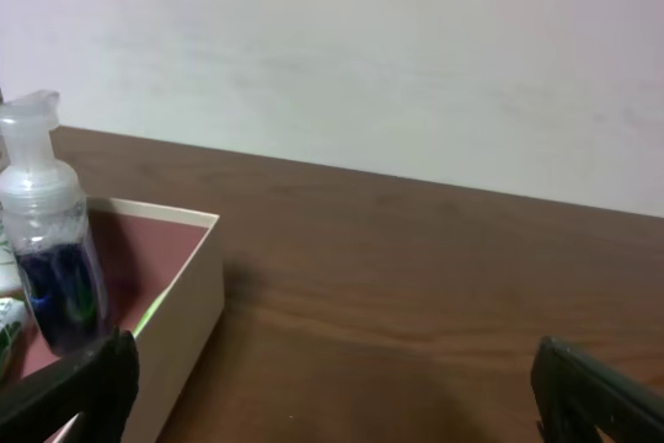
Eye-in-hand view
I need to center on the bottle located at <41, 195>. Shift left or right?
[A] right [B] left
[B] left
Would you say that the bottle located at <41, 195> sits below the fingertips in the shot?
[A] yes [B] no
[B] no
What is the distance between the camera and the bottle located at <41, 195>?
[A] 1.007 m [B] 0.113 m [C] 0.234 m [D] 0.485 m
[C] 0.234 m
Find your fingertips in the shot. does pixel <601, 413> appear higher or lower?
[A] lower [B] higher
[A] lower
